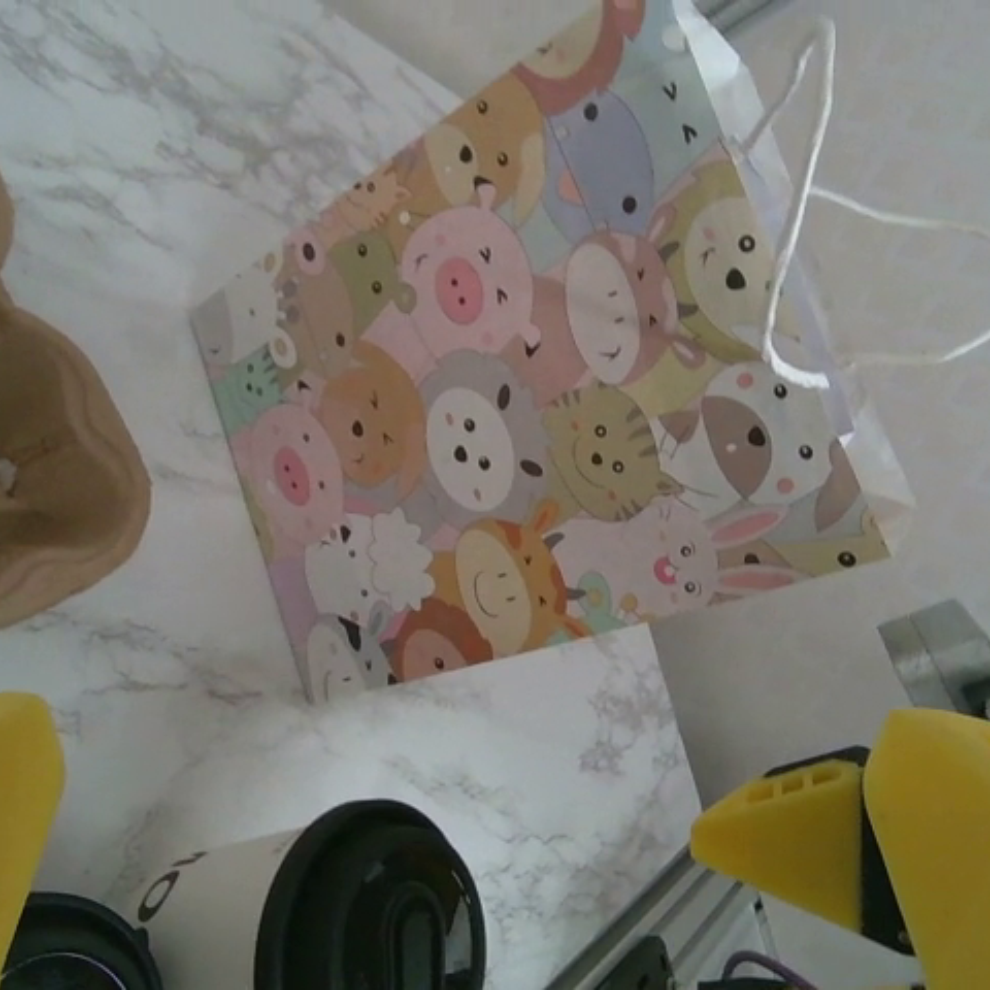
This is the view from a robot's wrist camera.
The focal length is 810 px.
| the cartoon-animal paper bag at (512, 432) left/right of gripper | right |
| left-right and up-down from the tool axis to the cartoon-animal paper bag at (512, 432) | right 1.7 cm, down 6.3 cm |
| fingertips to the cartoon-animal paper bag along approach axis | 21.9 cm |
